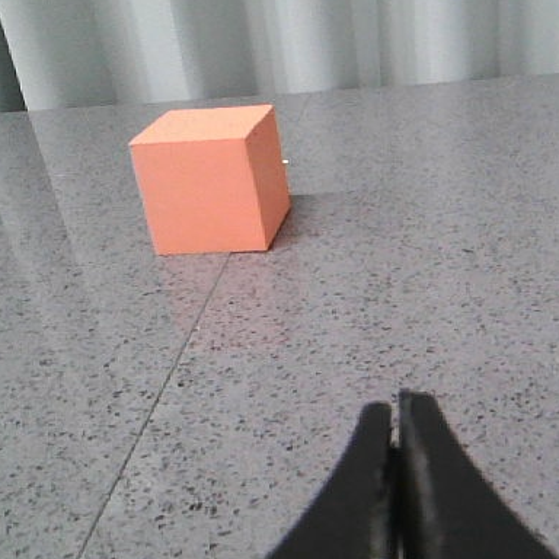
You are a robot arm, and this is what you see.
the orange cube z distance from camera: 36.3 cm
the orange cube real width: 8.4 cm
